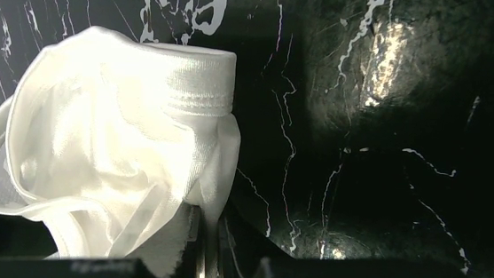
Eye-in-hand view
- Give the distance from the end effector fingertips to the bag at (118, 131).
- 5 centimetres
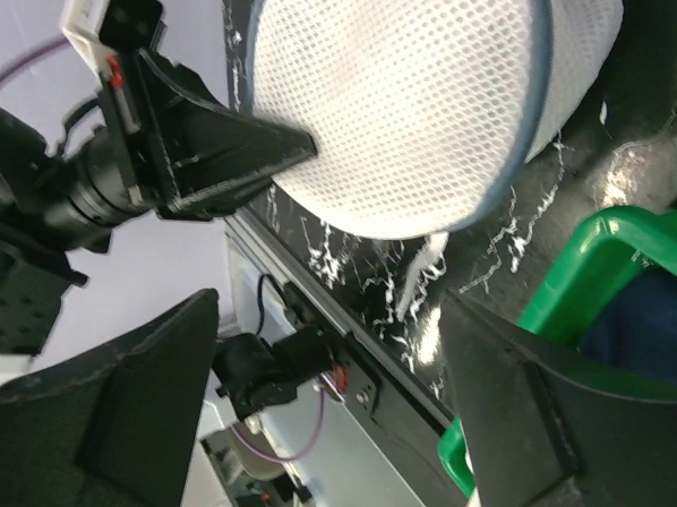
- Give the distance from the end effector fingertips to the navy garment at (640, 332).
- 15 centimetres
